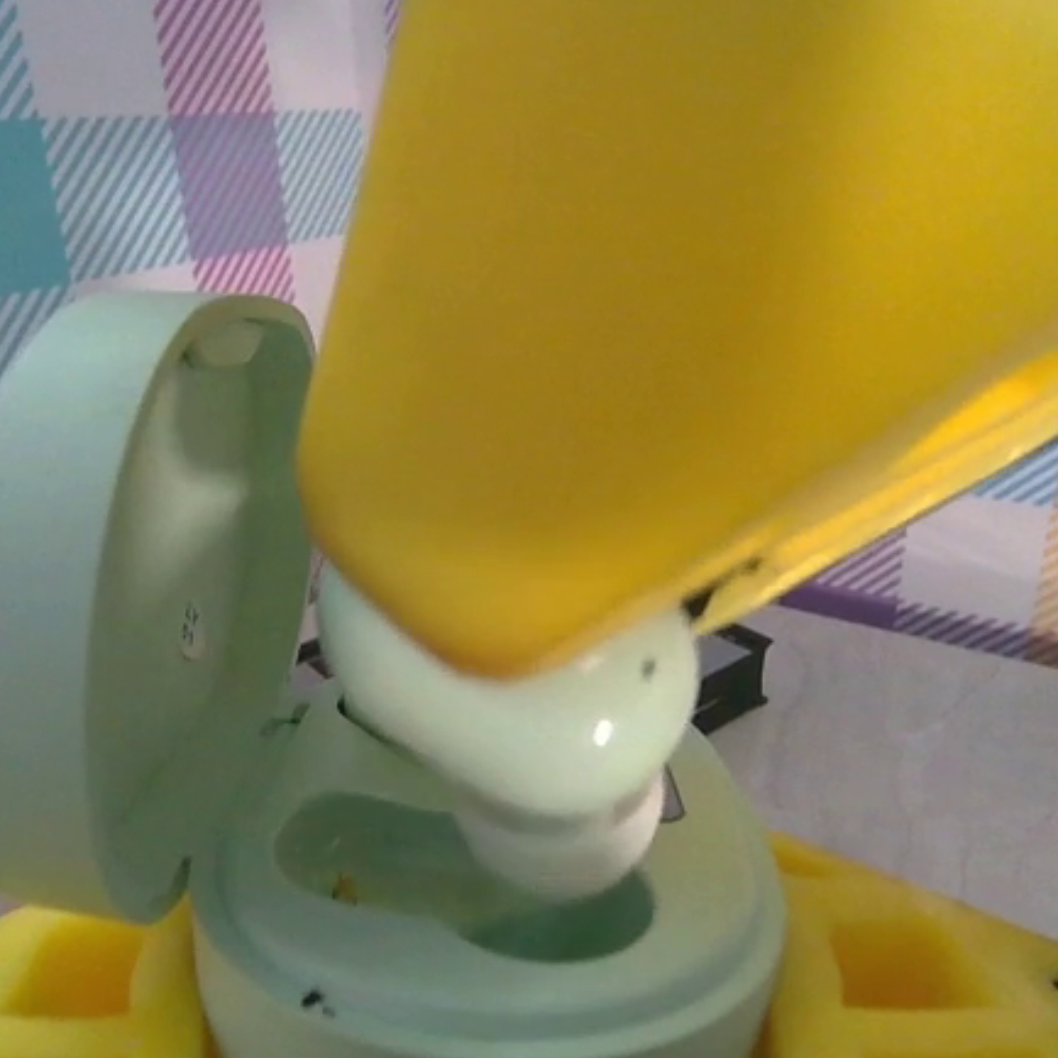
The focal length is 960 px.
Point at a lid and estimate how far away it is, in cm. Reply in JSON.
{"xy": [47, 626], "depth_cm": 4.5}
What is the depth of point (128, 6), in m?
0.548
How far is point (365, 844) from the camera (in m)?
0.067
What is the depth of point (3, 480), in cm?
4.5
